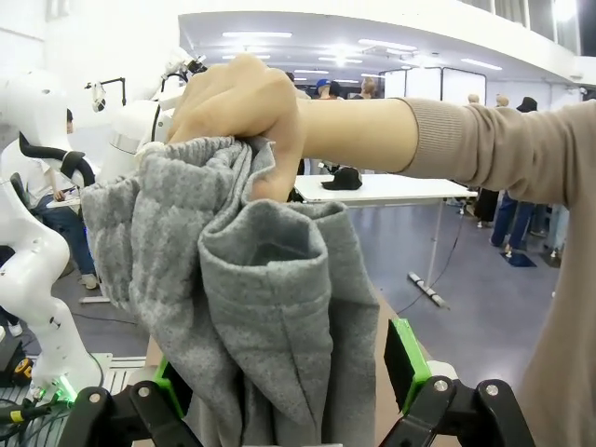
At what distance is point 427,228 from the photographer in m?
3.73

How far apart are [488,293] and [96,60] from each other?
4573 millimetres

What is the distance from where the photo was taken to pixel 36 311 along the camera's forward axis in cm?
51.8

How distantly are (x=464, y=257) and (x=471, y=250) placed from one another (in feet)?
0.70

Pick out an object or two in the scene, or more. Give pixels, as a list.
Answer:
- fabric [271,308]

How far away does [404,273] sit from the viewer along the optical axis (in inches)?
109.29

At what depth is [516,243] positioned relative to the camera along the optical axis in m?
2.94

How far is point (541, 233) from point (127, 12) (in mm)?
5659

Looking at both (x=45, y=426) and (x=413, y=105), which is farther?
(x=45, y=426)

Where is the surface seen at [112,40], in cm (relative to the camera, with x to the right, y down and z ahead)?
(-211.3, -220.7, 298.4)

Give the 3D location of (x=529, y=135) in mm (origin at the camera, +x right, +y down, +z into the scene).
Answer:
(273, -117, 322)

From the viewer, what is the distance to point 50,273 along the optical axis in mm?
571

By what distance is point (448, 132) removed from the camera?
319mm

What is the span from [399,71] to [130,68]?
15.408 ft

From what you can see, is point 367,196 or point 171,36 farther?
point 171,36

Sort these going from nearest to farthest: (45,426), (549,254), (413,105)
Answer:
(413,105)
(45,426)
(549,254)

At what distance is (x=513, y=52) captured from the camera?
3.92 m

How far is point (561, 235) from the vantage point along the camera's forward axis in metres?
2.77
